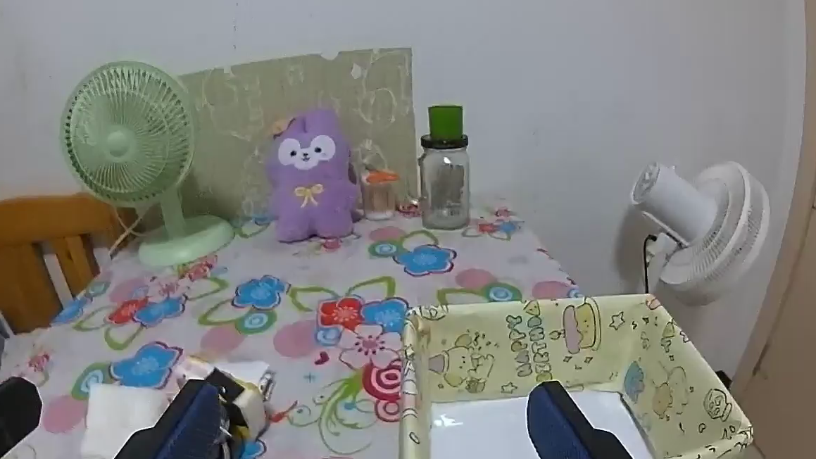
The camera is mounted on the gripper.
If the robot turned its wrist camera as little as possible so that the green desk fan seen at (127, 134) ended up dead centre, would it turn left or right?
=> left
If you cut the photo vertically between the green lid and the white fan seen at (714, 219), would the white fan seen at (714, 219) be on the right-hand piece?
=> yes
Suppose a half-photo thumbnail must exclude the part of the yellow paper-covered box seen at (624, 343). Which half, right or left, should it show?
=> left
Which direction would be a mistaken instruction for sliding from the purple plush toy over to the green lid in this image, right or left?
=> left
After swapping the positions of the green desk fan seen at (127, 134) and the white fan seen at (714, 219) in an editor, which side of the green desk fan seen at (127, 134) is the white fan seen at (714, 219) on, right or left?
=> left
